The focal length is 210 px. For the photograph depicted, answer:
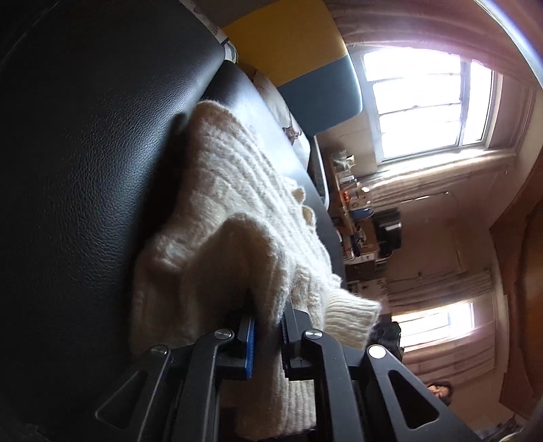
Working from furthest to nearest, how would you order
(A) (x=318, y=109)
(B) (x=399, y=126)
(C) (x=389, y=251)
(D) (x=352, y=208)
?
(C) (x=389, y=251), (D) (x=352, y=208), (B) (x=399, y=126), (A) (x=318, y=109)

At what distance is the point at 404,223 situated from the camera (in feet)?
8.186

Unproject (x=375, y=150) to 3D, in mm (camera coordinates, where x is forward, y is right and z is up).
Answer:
(1524, 918, 722)

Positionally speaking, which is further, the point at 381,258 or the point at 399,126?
the point at 381,258

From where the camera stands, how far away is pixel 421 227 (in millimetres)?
2595

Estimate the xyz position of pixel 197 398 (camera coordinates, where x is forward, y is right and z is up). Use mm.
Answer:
(46, -21, -49)

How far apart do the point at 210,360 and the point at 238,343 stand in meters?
0.016

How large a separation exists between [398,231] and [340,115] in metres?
2.154

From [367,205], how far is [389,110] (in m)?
0.876

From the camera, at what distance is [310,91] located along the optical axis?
0.807 meters

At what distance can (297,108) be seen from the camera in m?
0.875

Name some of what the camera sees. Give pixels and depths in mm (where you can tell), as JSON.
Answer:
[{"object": "cluttered shelf", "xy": [352, 204], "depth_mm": 1749}, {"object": "ribbed cuff", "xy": [352, 316]}, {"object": "bright window", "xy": [427, 102]}, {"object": "black leather seat", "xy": [85, 153]}, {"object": "cream knit sweater", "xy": [238, 218]}]

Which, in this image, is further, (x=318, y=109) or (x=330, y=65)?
(x=318, y=109)

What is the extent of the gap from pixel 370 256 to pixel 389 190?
103.9 cm

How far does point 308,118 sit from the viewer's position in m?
0.942

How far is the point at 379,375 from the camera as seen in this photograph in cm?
5.2

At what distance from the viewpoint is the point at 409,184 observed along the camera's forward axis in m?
1.533

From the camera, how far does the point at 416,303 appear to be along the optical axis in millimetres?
2443
